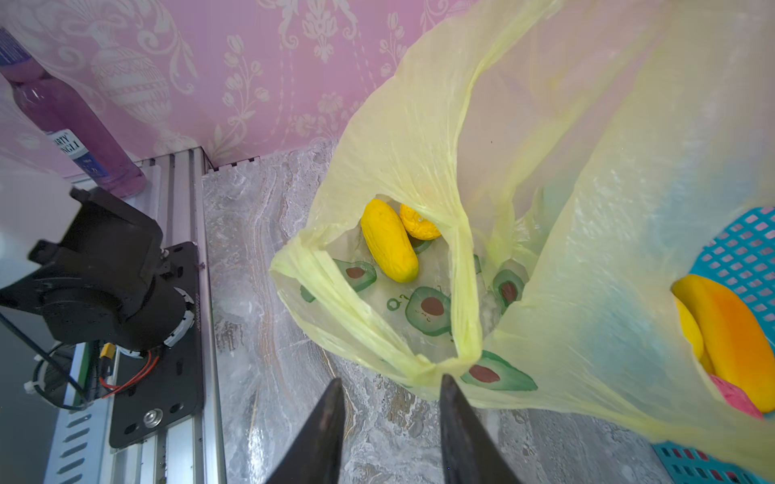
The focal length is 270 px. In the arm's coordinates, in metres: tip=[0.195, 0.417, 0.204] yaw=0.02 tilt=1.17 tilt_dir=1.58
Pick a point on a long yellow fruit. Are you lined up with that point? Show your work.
Long yellow fruit: at (388, 240)
Spot straight below the gripper: (382, 444)
Gap right in the picture ≈ 0.006 m
Gap up in the picture ≈ 0.179 m
Picture right, in the arm's axes = (cos(yaw), sin(yaw)) = (cos(0.02), sin(0.02)) = (1.000, 0.020)
Picture up, in the arm's axes = (-sin(yaw), cos(yaw)) = (-0.020, 1.000)
Move = gap right × picture right + gap up × picture up = 0.006 × (1.000, 0.020) + 0.179 × (-0.020, 1.000) = (0.002, 0.179) m
Goal = tip + move = (0.195, 0.417) + (0.002, 0.179) = (0.197, 0.596) m
Length of the move = √(0.002² + 0.179²) = 0.179 m
Lined up (within 0.02 m)? 0.179 ≥ 0.02, so no
